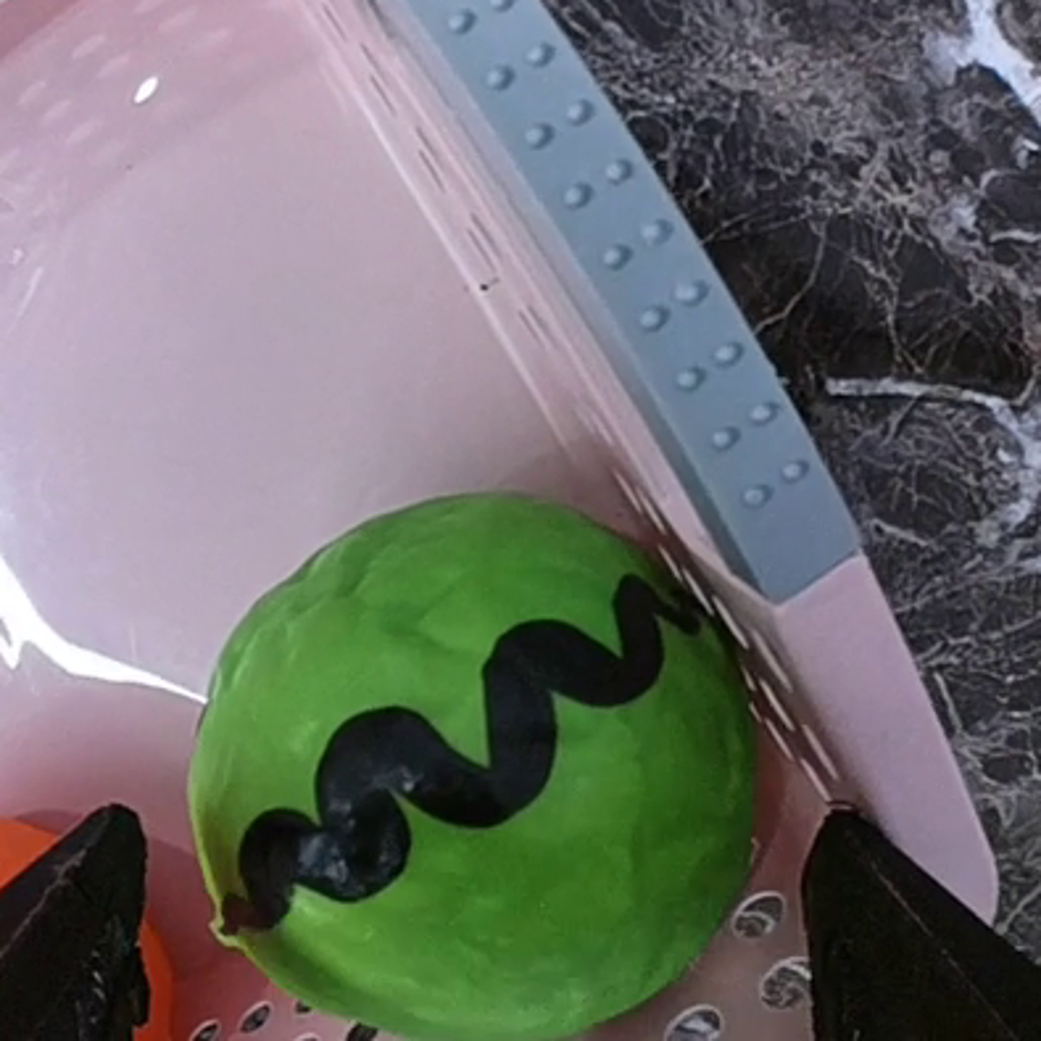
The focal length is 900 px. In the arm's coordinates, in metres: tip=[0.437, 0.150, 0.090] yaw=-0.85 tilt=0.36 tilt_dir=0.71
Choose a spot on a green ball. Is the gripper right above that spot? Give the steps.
Green ball: at (473, 784)
Spot straight below the gripper: (476, 868)
Error right in the image ≈ 0.000 m
Error up in the image ≈ 0.013 m
Image right, in the arm's axes = (cos(yaw), sin(yaw)) = (cos(-0.85), sin(-0.85)) = (0.660, -0.751)
Image up, in the arm's axes = (-sin(yaw), cos(yaw)) = (0.751, 0.660)
Move = error right × image right + error up × image up = 0.000 × (0.660, -0.751) + 0.013 × (0.751, 0.660) = (0.010, 0.009) m
Goal = tip + move = (0.437, 0.150) + (0.010, 0.009) = (0.447, 0.159) m
Length of the move = √(0.010² + 0.009²) = 0.013 m
Lined up (within 0.02 m)? 0.013 < 0.02, so yes
